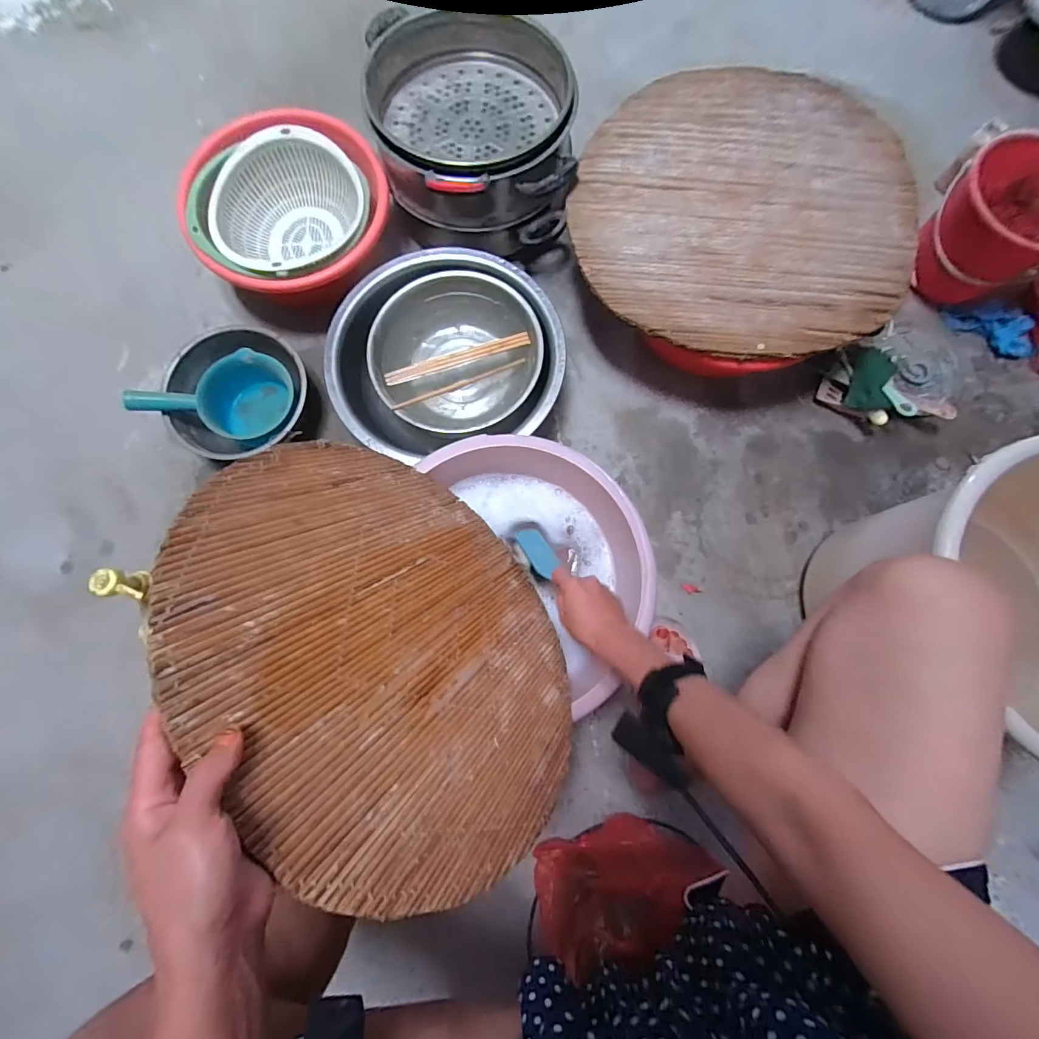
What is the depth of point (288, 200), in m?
0.711
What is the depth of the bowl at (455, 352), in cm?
74.4
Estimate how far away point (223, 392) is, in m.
0.668
